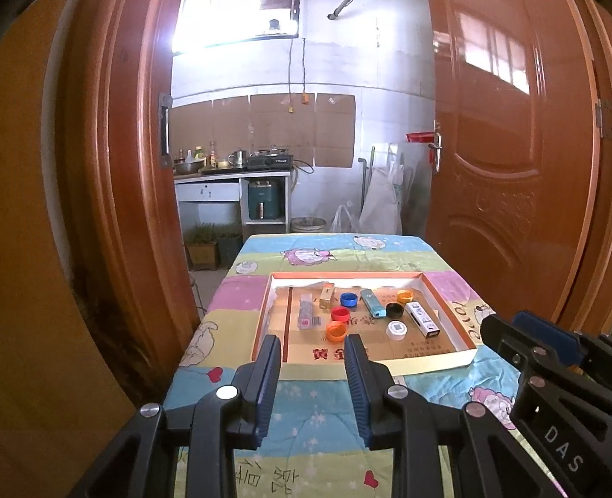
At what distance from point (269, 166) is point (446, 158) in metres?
1.123

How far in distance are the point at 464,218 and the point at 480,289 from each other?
0.935ft

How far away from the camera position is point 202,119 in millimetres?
2021

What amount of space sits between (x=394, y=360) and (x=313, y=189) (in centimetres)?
202.5

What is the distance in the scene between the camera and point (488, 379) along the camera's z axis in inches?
10.19

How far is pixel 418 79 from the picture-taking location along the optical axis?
1.869 meters

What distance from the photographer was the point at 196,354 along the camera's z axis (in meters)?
0.319

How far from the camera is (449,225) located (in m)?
0.993

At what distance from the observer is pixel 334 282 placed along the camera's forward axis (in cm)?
49.2

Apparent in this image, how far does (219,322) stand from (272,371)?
0.330m

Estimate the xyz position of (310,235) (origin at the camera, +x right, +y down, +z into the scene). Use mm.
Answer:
(12, -42, 796)

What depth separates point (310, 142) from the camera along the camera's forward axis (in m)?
2.116

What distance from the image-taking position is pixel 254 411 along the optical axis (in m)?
0.069

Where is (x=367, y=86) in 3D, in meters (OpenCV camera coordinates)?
(0.515, -1.434, 1.922)

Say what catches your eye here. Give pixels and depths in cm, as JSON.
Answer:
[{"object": "black cap", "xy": [394, 309], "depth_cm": 40.7}, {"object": "shallow cardboard tray", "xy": [453, 355], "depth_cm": 27.8}, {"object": "blue lighter", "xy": [372, 304], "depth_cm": 41.6}, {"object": "blue cap", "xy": [348, 299], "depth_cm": 45.0}, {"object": "table", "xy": [317, 445], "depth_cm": 20.7}, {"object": "orange cap", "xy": [335, 331], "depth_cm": 36.2}]

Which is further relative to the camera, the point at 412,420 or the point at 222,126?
the point at 222,126

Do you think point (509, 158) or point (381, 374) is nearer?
point (381, 374)

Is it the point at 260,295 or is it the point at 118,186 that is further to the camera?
the point at 260,295
